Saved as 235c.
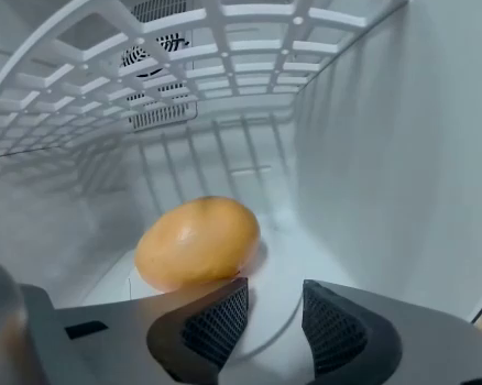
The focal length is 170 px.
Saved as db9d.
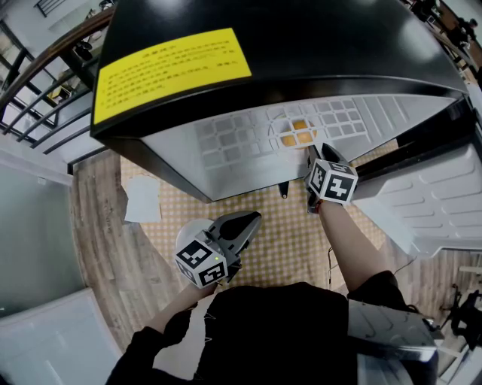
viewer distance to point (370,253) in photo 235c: 0.07 metres
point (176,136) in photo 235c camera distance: 0.21 metres
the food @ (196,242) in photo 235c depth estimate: 0.10 metres
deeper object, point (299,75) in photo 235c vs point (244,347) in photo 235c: point (299,75) in photo 235c
